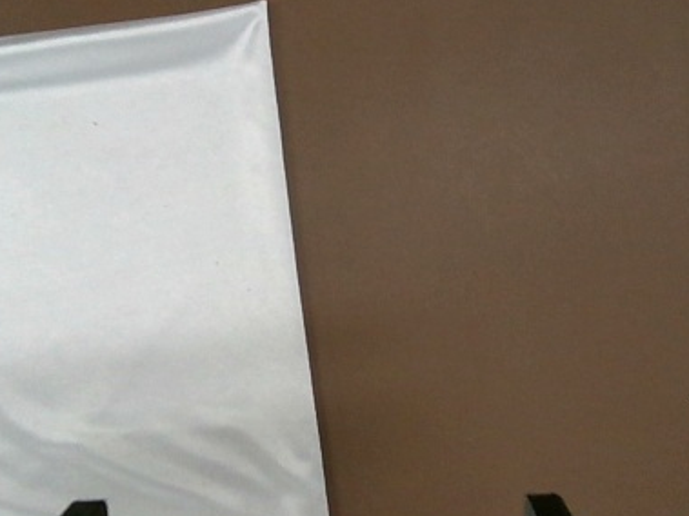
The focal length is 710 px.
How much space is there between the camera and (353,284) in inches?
22.17

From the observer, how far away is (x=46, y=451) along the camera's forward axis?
0.58 m

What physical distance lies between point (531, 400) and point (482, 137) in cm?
21.3

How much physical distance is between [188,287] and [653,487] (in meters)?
0.41

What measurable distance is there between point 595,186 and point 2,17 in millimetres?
495

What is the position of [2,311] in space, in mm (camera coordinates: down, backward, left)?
(44, -579, 278)

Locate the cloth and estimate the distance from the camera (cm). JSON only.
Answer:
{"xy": [35, 267], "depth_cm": 57.7}

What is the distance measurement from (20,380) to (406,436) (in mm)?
317

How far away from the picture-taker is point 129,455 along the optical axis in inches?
22.72

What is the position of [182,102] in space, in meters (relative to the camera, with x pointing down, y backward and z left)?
(-0.124, -0.564, 0.129)

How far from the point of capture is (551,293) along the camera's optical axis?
55.4cm

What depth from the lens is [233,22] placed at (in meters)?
0.56

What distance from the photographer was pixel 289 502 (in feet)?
1.87

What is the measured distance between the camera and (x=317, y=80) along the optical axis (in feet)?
1.83

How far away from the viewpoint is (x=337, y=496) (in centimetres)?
57.0
